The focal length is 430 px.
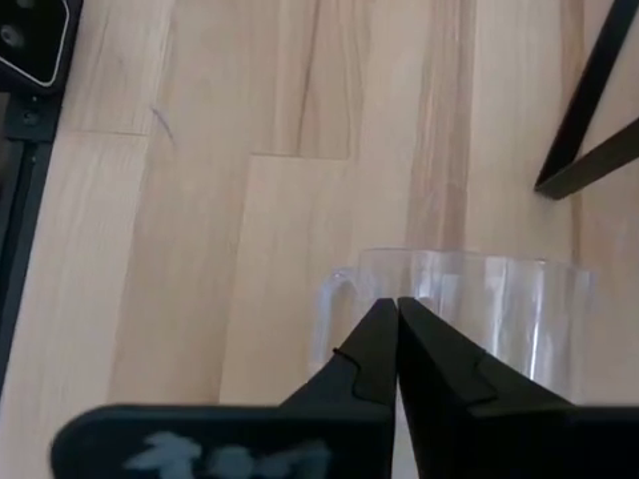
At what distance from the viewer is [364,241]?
0.178 m

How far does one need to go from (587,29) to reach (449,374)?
0.188 meters

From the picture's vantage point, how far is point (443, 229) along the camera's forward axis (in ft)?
0.572

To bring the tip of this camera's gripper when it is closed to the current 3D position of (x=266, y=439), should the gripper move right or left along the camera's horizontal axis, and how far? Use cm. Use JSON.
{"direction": "left", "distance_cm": 2.3}

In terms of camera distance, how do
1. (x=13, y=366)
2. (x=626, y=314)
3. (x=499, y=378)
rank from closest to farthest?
(x=499, y=378), (x=626, y=314), (x=13, y=366)

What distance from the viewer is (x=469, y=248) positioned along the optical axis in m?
0.172

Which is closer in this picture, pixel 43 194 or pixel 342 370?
pixel 342 370

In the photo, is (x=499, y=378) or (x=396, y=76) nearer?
(x=499, y=378)

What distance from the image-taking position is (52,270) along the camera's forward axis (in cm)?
19.3

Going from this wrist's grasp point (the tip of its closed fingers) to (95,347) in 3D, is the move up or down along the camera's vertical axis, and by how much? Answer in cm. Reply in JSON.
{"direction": "down", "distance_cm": 2.6}

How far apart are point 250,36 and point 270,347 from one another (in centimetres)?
13.9

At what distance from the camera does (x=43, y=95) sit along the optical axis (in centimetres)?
19.9

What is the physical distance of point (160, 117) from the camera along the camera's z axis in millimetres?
198

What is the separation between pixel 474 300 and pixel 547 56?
111mm

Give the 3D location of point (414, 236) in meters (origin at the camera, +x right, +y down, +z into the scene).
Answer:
(0.039, -0.001, 0.175)

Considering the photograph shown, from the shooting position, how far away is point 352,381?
0.209 feet

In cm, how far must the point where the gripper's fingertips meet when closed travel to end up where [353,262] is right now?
7.0

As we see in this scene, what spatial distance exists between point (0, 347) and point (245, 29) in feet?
0.569

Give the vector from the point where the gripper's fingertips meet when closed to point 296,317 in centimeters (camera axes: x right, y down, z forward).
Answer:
(-2.8, 1.3, 6.8)

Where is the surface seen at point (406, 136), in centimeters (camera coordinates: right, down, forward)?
(3.8, -4.4, 18.2)

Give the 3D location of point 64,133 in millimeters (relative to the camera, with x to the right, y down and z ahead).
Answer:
(-115, -48, 203)

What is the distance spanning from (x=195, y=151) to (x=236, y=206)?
1.26 inches

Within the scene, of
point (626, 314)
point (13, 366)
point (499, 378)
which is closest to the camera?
point (499, 378)

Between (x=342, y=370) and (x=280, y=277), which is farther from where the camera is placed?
(x=280, y=277)

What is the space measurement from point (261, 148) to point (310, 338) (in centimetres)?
8.4

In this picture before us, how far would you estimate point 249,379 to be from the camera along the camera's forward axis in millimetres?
175

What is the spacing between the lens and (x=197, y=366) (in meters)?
0.178
